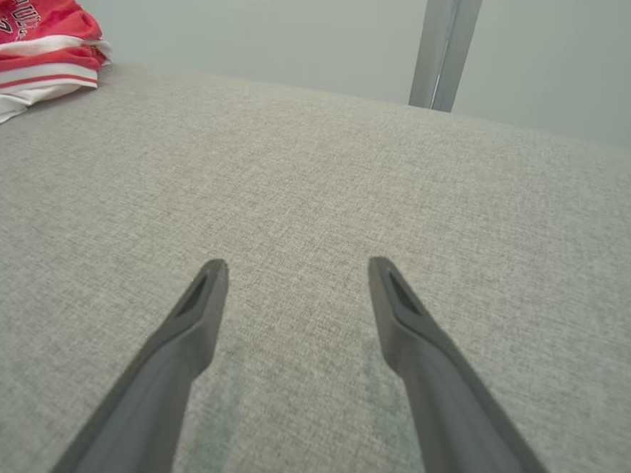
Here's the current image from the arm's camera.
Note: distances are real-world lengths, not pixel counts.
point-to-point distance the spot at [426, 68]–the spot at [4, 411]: 63 centimetres
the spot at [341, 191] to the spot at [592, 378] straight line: 13 centimetres
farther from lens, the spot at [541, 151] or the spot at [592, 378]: the spot at [541, 151]
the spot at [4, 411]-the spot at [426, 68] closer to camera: the spot at [4, 411]
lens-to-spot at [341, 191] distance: 19 centimetres
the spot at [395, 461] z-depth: 10 centimetres
